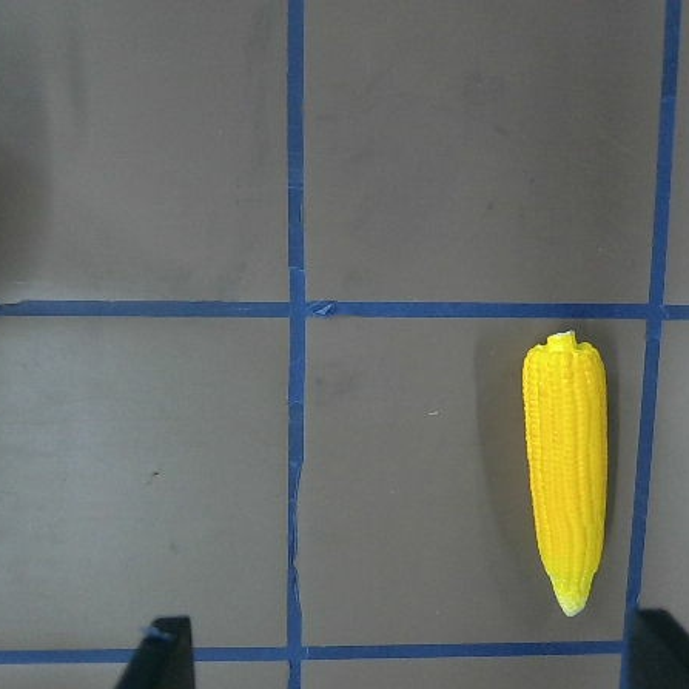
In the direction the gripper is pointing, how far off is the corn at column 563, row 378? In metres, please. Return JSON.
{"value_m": 0.276}
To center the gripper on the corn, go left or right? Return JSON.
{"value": "right"}
